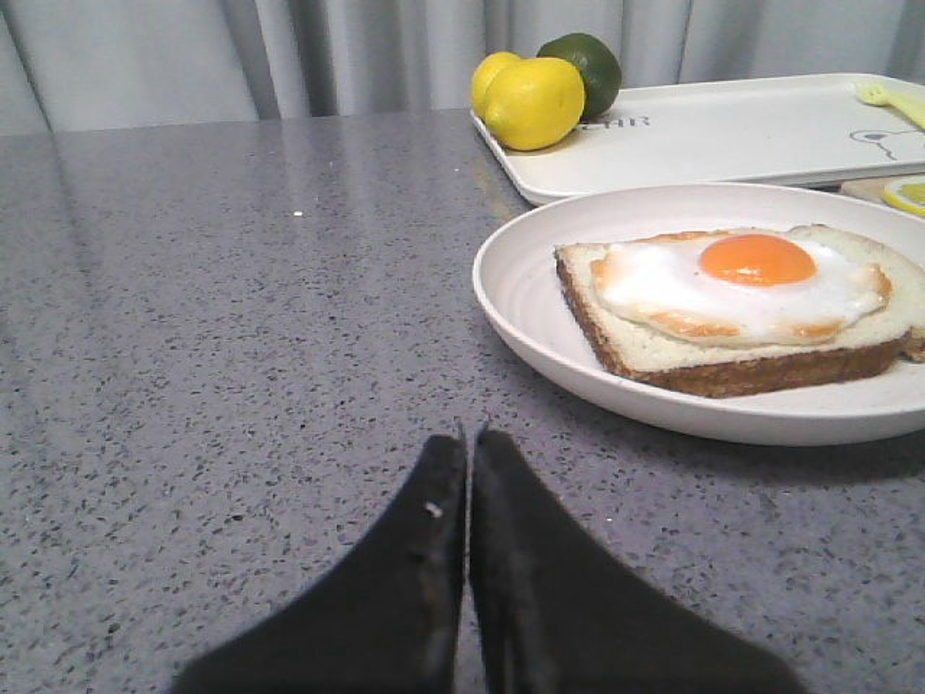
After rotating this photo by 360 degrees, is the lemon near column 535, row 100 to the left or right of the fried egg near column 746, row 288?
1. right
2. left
2
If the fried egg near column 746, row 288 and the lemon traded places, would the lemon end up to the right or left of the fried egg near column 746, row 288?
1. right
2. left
1
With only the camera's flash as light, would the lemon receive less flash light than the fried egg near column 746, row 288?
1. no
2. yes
2
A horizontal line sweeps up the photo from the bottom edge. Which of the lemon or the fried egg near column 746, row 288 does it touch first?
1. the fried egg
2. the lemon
1
